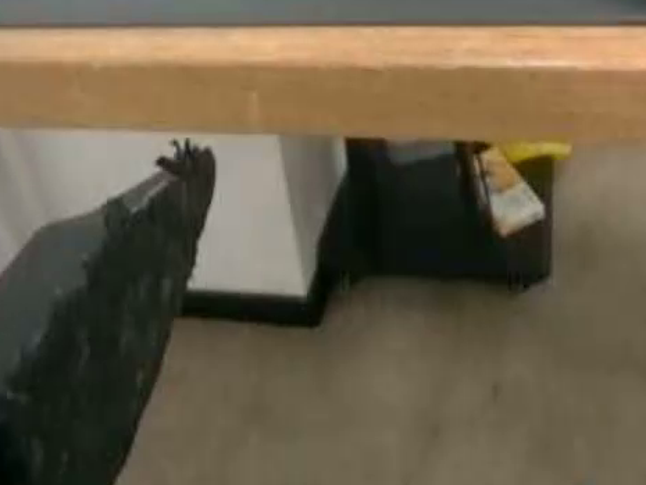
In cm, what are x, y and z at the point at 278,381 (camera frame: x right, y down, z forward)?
(-7.0, 17.7, 121.5)

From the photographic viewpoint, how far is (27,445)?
0.085 metres

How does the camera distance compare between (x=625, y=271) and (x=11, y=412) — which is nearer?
(x=11, y=412)

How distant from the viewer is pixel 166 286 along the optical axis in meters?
0.119

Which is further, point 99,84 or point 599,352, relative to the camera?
point 599,352

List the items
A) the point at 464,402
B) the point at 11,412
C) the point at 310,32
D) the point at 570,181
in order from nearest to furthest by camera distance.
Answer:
the point at 11,412 < the point at 310,32 < the point at 464,402 < the point at 570,181

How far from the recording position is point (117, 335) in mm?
104

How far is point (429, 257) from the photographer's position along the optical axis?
4.238 ft

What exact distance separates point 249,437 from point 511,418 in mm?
425

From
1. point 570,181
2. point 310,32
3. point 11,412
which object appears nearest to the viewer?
point 11,412

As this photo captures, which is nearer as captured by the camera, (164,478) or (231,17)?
(231,17)

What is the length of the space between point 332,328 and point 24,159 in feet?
1.929

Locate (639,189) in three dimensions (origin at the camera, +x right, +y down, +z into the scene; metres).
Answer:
(0.686, -0.083, 1.377)

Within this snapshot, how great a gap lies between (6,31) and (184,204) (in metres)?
0.193

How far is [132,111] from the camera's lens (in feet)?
0.847

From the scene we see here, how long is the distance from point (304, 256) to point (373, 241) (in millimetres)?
142

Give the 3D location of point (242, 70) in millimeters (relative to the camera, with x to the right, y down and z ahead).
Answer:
(-26, -44, 234)

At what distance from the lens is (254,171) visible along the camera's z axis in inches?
48.17

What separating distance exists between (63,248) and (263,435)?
3.511 ft

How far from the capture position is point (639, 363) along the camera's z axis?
43.46 inches

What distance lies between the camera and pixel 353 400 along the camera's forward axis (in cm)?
115.7

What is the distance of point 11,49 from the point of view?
27.1 centimetres

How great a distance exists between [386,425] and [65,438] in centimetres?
105.3
